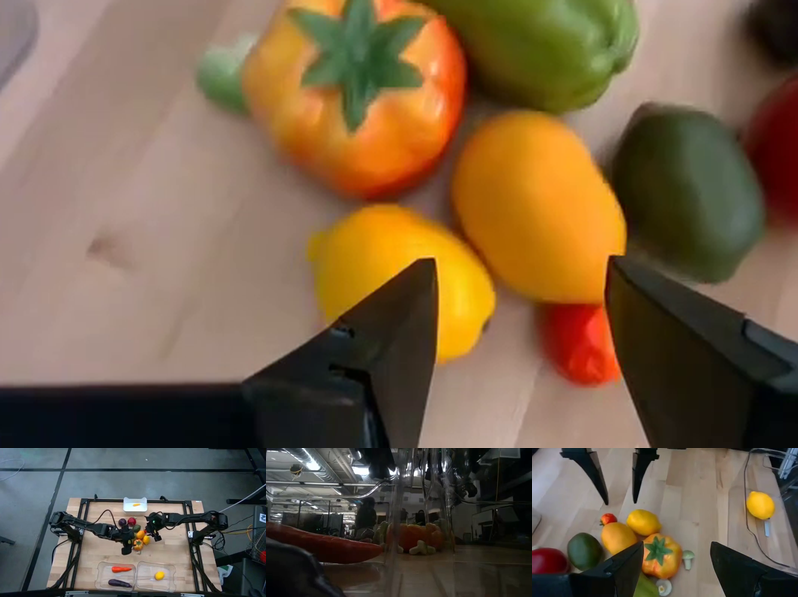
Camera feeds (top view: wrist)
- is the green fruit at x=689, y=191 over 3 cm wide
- Yes.
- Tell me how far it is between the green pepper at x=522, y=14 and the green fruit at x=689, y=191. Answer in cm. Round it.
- 9 cm.
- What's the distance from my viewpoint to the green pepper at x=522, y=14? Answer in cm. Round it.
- 17 cm.
